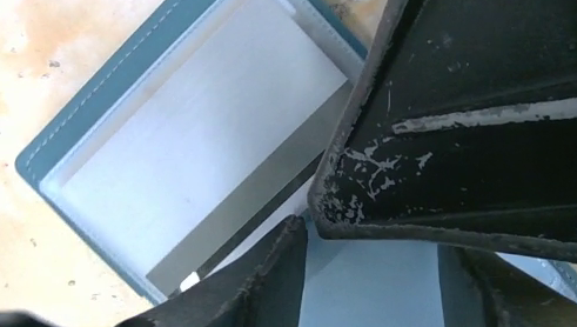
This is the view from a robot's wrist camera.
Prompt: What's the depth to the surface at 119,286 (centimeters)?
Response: 17.2 cm or so.

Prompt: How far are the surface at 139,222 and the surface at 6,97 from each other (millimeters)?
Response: Just about 58 mm.

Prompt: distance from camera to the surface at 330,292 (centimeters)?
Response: 15.2 cm, roughly.

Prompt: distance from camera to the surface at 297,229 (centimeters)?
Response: Somewhere near 13.7 cm.

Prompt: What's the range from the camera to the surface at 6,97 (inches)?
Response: Close to 6.9 in.

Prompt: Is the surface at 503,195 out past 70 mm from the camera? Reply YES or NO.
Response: YES

